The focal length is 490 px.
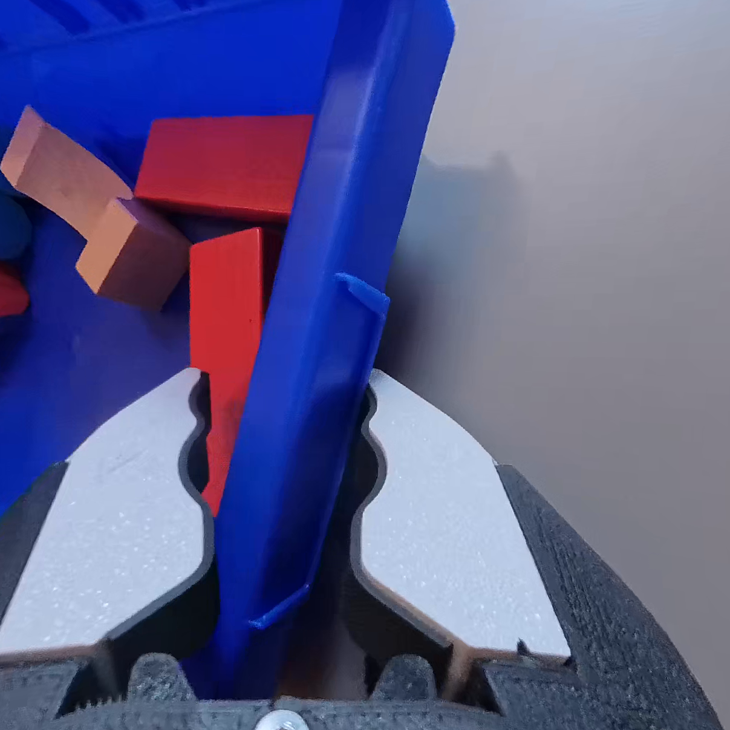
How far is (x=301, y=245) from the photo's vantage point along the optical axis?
103 millimetres

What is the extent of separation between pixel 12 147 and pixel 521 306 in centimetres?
19.9

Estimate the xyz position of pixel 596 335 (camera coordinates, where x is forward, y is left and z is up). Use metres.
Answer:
(0.130, -0.053, 0.006)

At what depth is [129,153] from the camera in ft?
0.654

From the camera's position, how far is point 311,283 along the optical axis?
0.101m

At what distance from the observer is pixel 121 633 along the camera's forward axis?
0.056 m

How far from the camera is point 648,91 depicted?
133mm

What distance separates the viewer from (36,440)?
21.3 cm

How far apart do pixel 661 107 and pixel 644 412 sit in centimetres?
7.0

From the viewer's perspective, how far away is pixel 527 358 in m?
0.135

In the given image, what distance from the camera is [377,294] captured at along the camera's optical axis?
4.45 inches

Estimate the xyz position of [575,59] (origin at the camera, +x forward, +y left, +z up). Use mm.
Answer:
(140, -50, 75)

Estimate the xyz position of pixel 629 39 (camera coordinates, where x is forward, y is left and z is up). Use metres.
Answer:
(0.136, -0.060, 0.076)

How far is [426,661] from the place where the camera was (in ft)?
0.194
